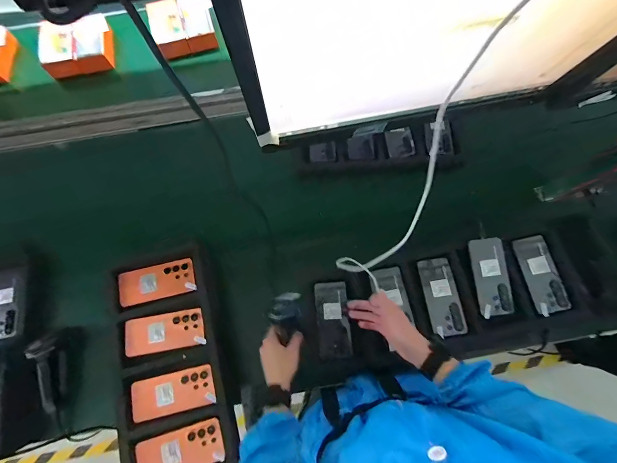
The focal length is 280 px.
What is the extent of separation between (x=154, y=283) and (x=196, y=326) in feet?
0.478

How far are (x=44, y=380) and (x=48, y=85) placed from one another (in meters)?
1.075

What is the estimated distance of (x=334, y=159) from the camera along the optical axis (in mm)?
840

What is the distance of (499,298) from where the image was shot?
0.610m

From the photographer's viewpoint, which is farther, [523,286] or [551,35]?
[523,286]

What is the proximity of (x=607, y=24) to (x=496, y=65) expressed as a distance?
88 millimetres

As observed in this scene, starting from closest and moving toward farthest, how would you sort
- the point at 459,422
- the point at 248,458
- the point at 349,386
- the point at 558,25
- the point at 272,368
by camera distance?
the point at 558,25 → the point at 459,422 → the point at 248,458 → the point at 272,368 → the point at 349,386

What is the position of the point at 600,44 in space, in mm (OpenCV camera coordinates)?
(287, -183, 278)

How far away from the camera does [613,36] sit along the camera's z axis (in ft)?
0.884

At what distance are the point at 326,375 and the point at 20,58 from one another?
1.419m

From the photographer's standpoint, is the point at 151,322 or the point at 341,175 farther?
the point at 341,175

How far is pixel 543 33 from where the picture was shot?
0.280 metres

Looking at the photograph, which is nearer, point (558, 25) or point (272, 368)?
point (558, 25)

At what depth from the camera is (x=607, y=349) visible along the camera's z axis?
875 millimetres

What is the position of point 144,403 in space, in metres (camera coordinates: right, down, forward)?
(-0.340, 0.357, 0.587)

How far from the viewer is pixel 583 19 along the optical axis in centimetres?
25.7

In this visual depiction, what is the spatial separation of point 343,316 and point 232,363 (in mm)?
265

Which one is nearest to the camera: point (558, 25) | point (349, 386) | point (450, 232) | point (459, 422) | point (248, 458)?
point (558, 25)

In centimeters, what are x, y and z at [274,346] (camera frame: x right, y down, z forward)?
(-6.6, 22.4, 55.5)

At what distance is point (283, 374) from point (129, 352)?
1.163ft

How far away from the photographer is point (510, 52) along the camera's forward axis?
1.006 ft

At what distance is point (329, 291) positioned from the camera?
2.189 feet

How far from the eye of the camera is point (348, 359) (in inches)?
24.56
